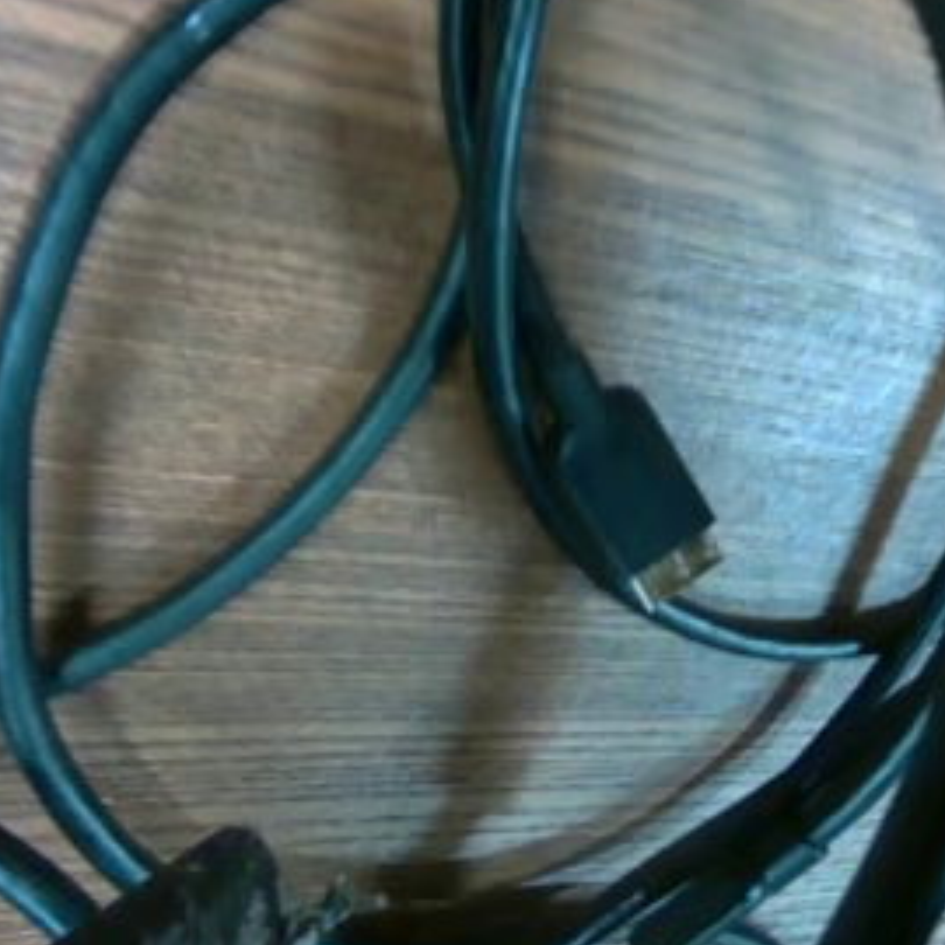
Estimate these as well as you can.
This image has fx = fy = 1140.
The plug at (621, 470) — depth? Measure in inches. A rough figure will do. 6 inches.
